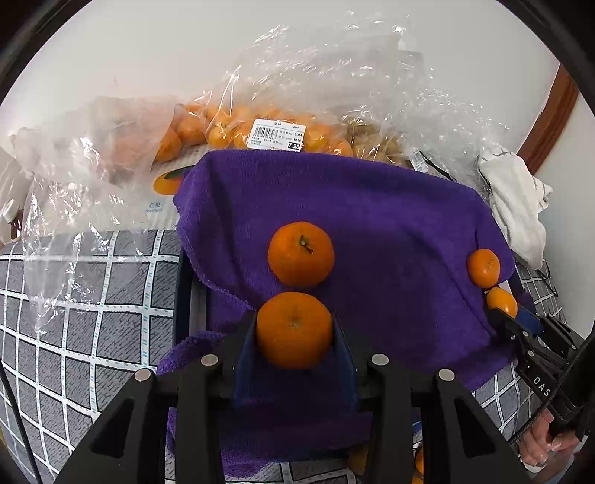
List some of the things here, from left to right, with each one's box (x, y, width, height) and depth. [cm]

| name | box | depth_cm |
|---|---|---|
| purple towel | [159, 150, 355, 327] | 19.4 |
| dark tray | [173, 249, 37, 97] | 11.3 |
| clear plastic bag | [184, 12, 321, 187] | 22.8 |

